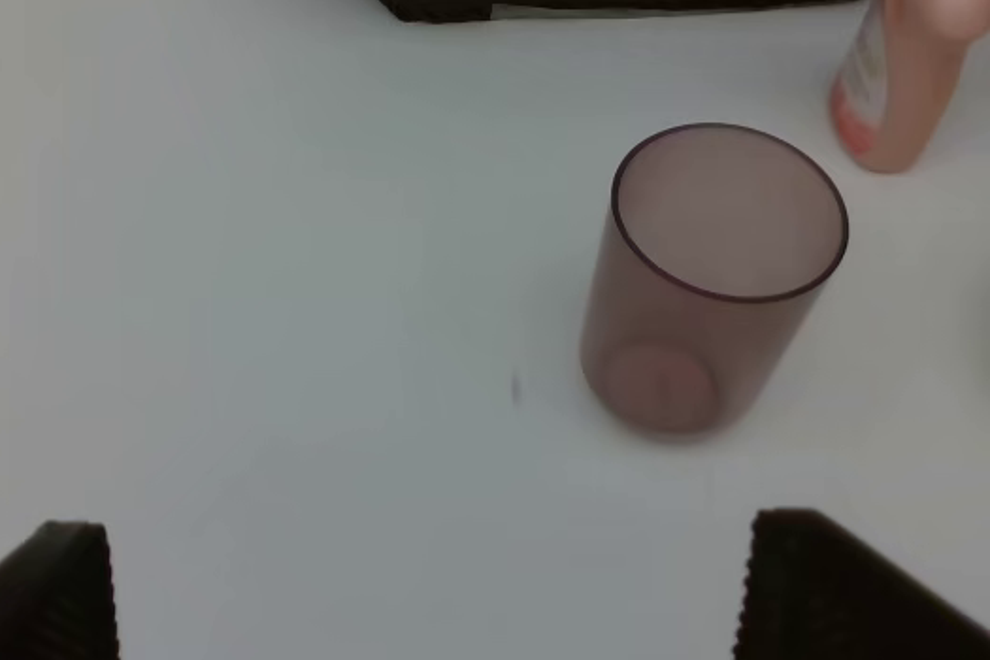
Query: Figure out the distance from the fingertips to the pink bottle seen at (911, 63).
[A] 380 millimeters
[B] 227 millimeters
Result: [A] 380 millimeters
